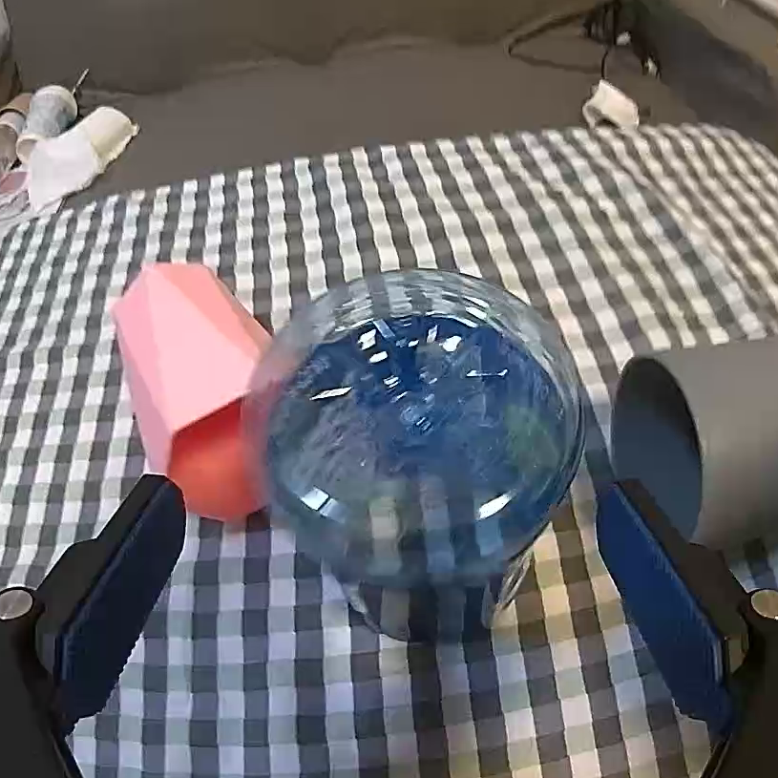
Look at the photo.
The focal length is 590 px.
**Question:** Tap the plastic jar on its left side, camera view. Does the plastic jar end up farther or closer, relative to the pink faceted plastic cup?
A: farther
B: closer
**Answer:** A: farther

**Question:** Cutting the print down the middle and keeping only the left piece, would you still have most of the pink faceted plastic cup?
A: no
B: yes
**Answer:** B: yes

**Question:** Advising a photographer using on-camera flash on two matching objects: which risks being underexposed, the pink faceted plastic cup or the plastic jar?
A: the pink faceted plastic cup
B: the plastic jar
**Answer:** A: the pink faceted plastic cup

